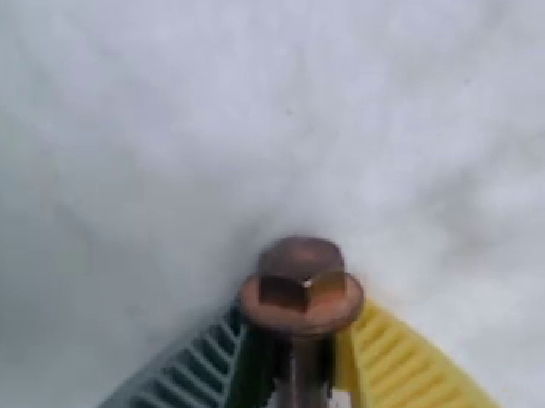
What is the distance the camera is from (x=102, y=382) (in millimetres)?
134

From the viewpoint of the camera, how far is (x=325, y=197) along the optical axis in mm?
118

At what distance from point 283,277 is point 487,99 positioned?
46 mm

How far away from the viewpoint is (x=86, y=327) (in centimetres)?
13.1

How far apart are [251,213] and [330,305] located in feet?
0.075

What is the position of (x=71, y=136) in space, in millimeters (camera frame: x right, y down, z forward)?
(-34, -12, 119)

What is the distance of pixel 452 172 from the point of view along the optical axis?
115 mm

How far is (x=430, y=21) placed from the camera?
107 millimetres

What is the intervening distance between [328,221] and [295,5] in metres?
0.038

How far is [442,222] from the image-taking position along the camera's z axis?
0.118 m

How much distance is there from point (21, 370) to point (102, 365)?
1.6cm

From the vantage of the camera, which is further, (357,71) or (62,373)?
(62,373)

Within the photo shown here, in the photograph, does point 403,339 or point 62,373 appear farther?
point 62,373

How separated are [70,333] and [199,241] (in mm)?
31

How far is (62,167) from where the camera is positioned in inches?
4.74

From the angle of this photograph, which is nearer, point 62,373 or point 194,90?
point 194,90

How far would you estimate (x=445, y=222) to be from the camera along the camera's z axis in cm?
11.8

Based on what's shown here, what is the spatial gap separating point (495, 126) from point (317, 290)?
4.1 centimetres

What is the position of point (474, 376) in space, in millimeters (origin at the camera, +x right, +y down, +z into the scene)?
(40, 34, 128)

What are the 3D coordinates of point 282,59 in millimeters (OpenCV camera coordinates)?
(2, -24, 111)

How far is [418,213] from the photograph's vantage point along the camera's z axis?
4.65 inches
